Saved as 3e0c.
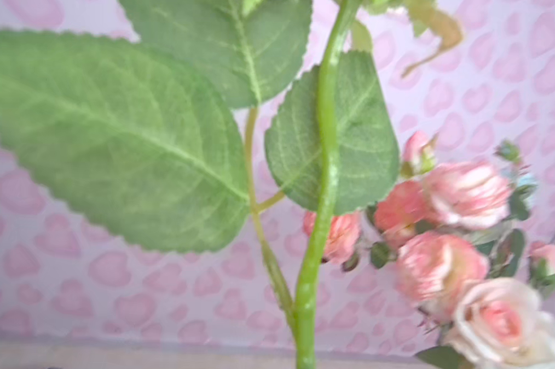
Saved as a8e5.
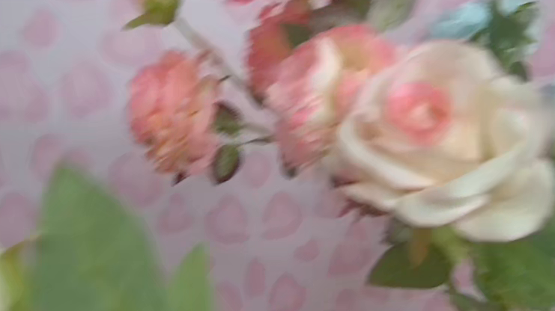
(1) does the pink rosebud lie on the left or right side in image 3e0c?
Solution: right
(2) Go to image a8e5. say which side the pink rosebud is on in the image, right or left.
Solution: left
